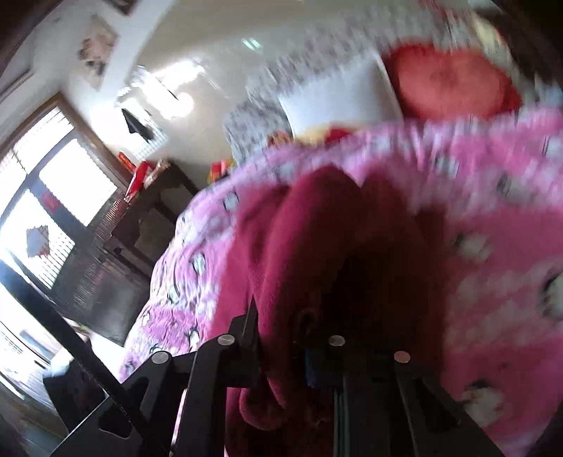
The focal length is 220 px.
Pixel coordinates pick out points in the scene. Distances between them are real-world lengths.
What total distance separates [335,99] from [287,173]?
358 millimetres

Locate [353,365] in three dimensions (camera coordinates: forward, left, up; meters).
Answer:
(0.062, -0.026, -0.042)

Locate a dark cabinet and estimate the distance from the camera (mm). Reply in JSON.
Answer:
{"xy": [140, 225], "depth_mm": 1469}

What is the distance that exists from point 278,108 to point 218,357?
2.911ft

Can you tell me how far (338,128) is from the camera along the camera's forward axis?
516 millimetres

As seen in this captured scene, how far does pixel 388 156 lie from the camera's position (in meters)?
0.26

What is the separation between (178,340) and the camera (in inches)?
13.09

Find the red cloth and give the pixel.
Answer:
(302,253)

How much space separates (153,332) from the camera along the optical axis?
14.63 inches

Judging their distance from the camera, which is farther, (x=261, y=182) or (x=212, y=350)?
(x=261, y=182)

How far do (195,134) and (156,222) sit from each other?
1.39m

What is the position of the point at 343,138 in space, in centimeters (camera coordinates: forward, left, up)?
(47.8, -16.4, 25.6)

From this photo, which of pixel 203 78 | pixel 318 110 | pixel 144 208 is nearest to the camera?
pixel 318 110

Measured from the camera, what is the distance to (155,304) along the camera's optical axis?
16.97 inches

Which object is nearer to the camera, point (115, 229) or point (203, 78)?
point (203, 78)

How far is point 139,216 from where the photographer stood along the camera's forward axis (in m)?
1.46

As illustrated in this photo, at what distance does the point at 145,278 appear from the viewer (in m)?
2.11

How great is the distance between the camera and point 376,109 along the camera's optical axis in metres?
0.48

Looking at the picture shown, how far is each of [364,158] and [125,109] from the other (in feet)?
6.90
